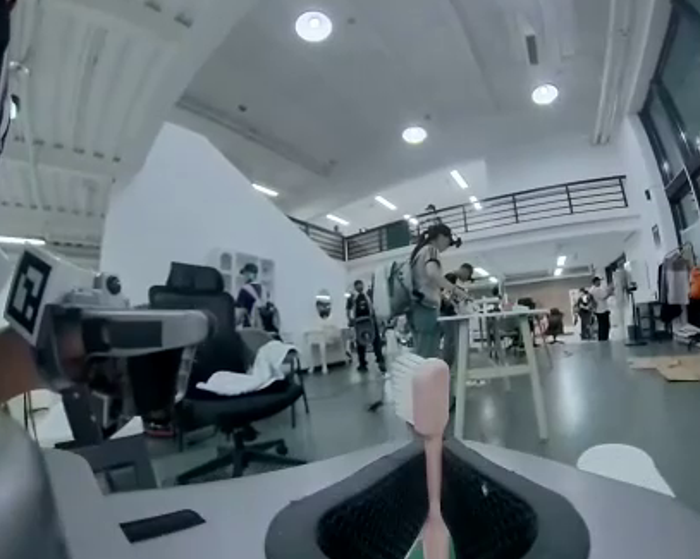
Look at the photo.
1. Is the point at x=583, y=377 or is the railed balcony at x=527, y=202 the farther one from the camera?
the railed balcony at x=527, y=202
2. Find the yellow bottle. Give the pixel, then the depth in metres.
I don't see any yellow bottle in this image.
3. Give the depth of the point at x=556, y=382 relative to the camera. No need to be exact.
1.9 m
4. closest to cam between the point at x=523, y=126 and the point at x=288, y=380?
the point at x=288, y=380
